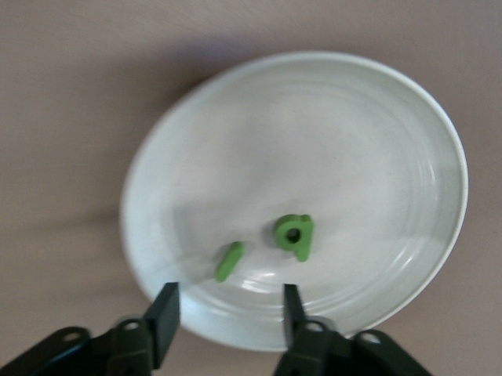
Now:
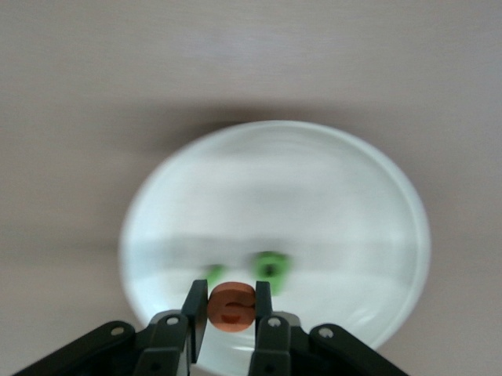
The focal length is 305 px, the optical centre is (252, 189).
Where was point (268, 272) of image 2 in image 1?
[292, 238]
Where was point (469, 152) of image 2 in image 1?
out of view
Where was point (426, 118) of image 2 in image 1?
[444, 10]
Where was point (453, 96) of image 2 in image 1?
out of view
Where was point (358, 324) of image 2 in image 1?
[402, 267]
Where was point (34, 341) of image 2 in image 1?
hidden
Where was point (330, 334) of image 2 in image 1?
on the gripper
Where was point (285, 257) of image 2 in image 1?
[307, 216]
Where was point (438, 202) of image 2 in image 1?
[470, 112]
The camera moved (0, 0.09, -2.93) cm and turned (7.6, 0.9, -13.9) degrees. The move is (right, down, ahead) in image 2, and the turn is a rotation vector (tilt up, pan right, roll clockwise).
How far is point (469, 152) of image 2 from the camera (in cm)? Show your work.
Same point in image 1: out of view, so can't triangulate
Depth by eye ≈ 20.0 cm
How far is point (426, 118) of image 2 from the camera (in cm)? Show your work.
Same point in image 1: (444, 10)
Lens distortion: small
Without the rotation = (444, 10) rotated by (-7.6, -0.9, 13.9) degrees = (457, 108)
Parallax in x = 457 - 426 = 31 px
Pixels from centre = 457 - 252 = 205 px
Depth = (focal length * move right - pixels from centre * move ahead) / parallax = (305 * 0 - 205 * (-2.93)) / 31 = (0 - (-600.65)) / 31 = 600.65 / 31 = 19.4 cm
